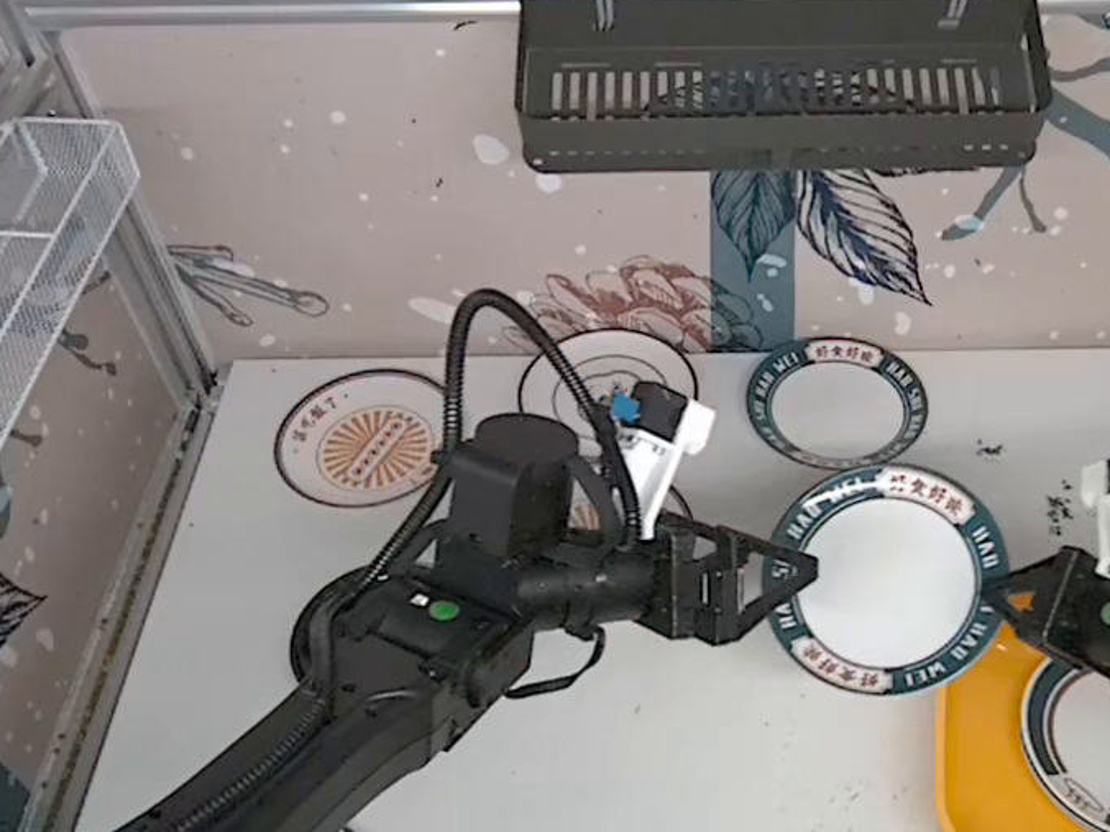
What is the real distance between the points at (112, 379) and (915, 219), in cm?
78.3
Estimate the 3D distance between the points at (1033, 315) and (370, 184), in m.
0.668
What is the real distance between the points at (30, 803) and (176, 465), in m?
0.366
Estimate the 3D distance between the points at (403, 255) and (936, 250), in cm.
52.6
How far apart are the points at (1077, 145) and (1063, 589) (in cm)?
51.1
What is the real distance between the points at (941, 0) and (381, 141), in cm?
50.6
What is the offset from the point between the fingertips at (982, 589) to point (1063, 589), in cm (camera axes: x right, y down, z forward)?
2.5, -1.1, -10.7
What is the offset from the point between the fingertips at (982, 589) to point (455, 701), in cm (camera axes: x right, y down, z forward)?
-32.2, 2.8, -26.5
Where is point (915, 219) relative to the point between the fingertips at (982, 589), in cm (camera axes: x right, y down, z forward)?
0.5, -32.7, 29.7
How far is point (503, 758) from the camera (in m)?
0.944
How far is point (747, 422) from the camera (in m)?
1.167
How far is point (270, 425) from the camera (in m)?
1.178
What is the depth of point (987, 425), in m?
1.184
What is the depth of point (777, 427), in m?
1.159
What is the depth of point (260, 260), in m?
1.173
